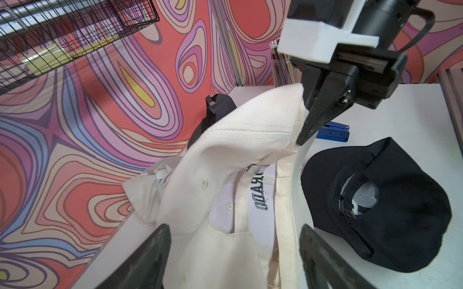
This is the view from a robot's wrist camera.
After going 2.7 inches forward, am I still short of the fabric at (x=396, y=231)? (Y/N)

Y

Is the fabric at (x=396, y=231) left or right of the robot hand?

right

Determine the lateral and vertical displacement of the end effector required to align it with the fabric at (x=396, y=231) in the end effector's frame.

right by 10.3 inches, down by 5.8 inches

